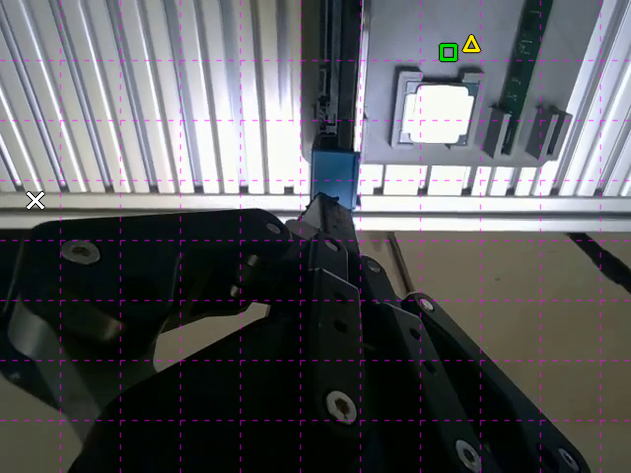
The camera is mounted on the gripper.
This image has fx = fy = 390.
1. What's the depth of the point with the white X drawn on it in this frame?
35.1cm
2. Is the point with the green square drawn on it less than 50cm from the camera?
yes
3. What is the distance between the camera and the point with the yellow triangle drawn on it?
27.7cm
